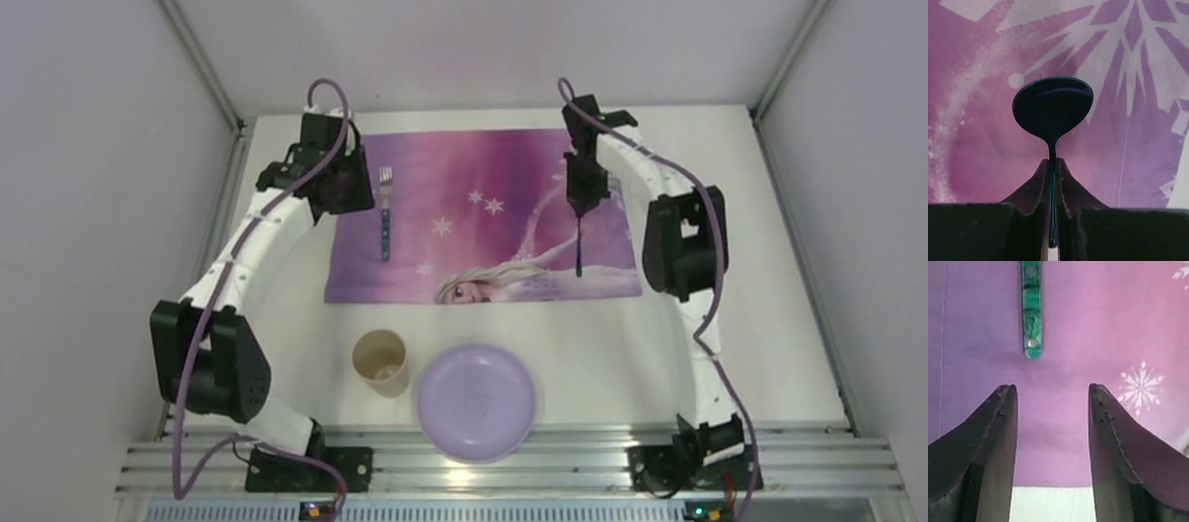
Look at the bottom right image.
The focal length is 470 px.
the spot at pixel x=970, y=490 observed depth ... 7.6 cm
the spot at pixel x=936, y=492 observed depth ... 7.2 cm
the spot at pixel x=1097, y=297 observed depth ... 30.2 cm
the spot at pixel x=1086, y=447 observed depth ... 33.0 cm
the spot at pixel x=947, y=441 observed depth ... 10.1 cm
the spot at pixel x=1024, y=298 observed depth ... 29.2 cm
